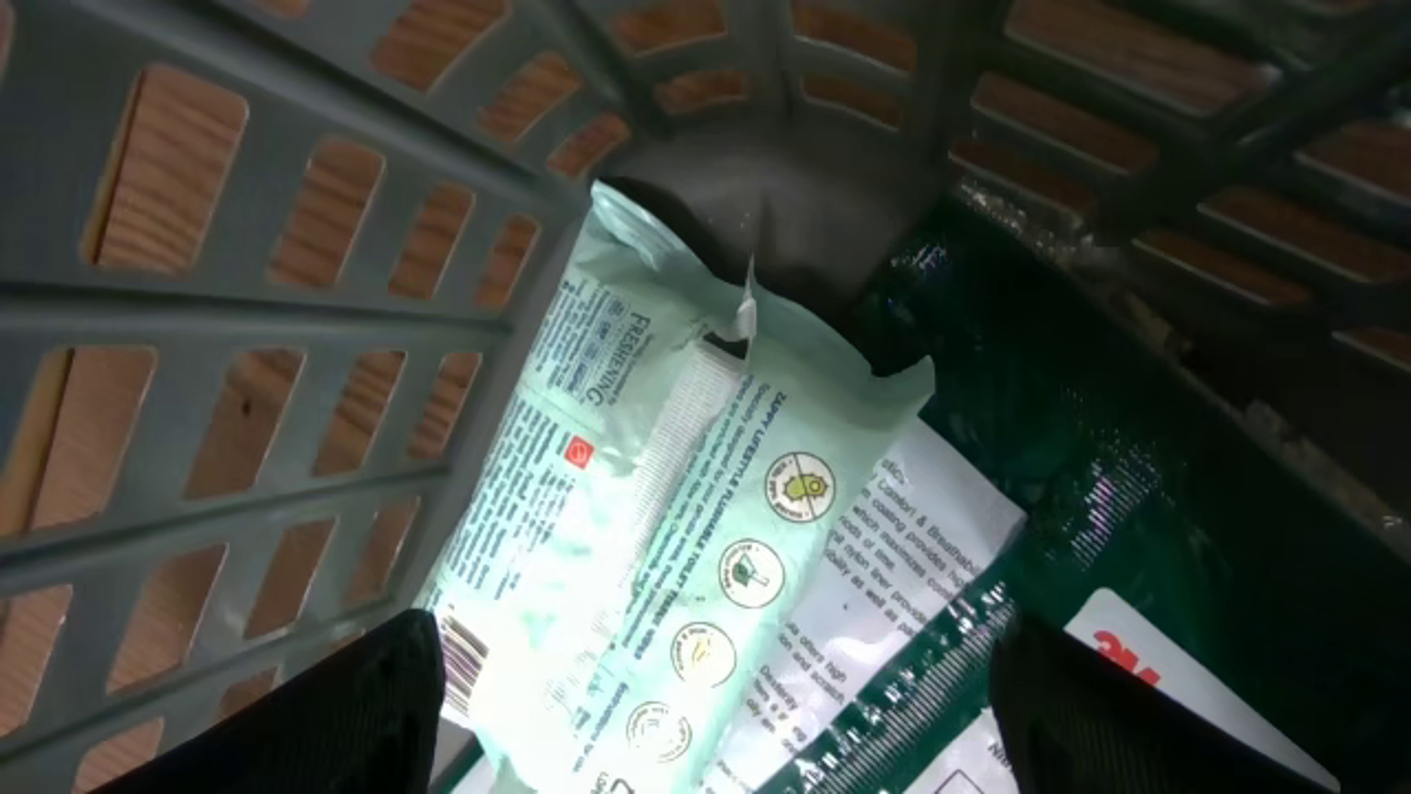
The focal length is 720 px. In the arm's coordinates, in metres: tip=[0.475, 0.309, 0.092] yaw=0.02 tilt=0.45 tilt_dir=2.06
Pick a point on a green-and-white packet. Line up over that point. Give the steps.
Green-and-white packet: at (614, 737)
Spot straight below the gripper: (753, 561)
Error right in the image ≈ -0.029 m
Error up in the image ≈ -0.039 m
Image right, in the arm's axes = (cos(yaw), sin(yaw)) = (cos(0.02), sin(0.02)) = (1.000, 0.020)
Image up, in the arm's axes = (-sin(yaw), cos(yaw)) = (-0.020, 1.000)
Move = error right * image right + error up * image up = -0.029 * (1.000, 0.020) + (-0.039) * (-0.020, 1.000) = (-0.028, -0.040) m
Target = tip + move = (0.475, 0.309) + (-0.028, -0.040) = (0.447, 0.269) m
Distance to move = sqrt((-0.028)^2 + (-0.040)^2) = 0.049 m
Lined up already (within 0.02 m)? 0.049 >= 0.02, so no
